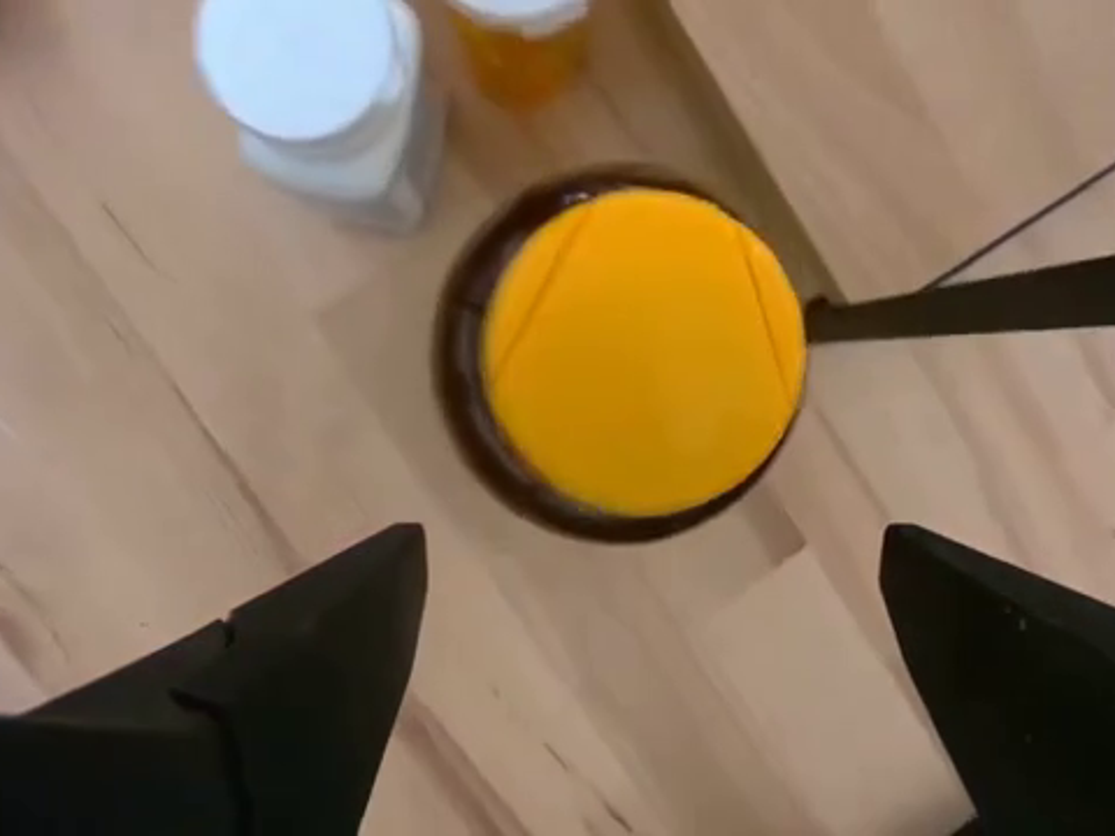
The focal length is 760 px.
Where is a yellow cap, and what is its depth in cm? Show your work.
Position in the image: (639, 321)
Endpoints: (530, 467), (759, 239)
Size in the image = sqrt((759 - 530)**2 + (467 - 239)**2) = 323 px
Actual size ~ 4.4 cm
Distance from the camera = focal length * actual size / size in the image = 760 * 4.4 / 323 = 10.4 cm
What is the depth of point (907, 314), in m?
0.168
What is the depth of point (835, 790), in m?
0.251
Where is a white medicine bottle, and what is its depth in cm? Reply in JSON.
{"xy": [310, 61], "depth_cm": 15.0}
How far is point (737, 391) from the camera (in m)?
0.104
